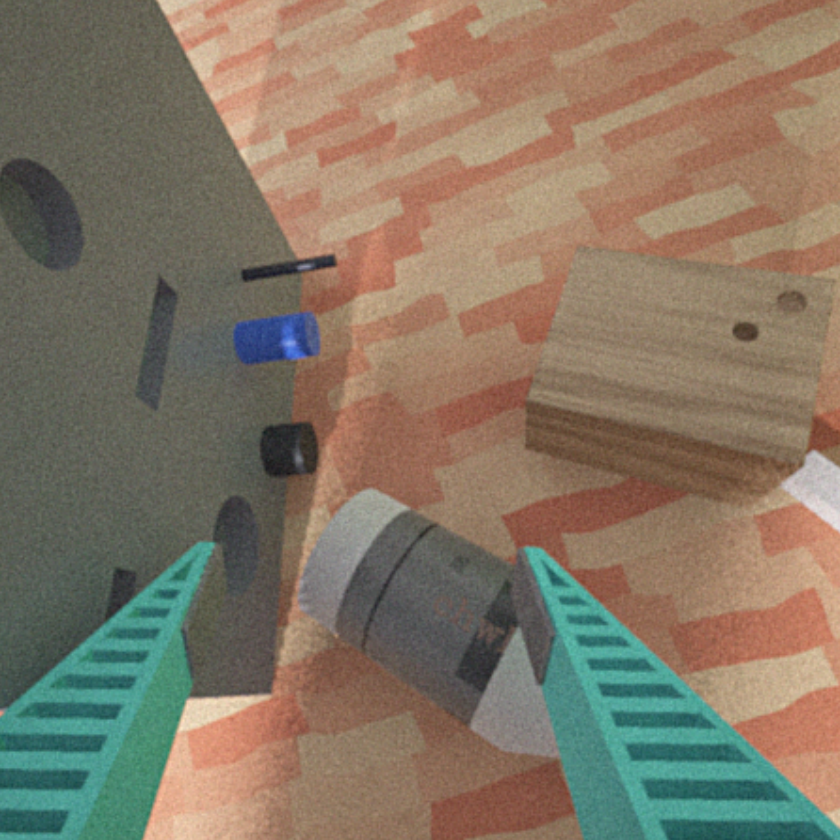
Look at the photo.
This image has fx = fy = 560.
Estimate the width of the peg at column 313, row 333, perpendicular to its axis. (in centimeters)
1.6
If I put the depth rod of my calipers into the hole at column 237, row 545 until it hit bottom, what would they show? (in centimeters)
1.3
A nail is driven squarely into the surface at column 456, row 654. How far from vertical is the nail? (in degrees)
20
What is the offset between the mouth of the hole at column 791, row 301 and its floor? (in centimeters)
0.3
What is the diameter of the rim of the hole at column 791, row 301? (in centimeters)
0.8
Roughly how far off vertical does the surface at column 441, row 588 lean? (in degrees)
78
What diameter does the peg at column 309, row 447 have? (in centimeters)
2.1
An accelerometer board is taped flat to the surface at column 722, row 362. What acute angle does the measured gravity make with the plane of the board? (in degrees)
90
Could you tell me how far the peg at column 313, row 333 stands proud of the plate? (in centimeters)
2.7
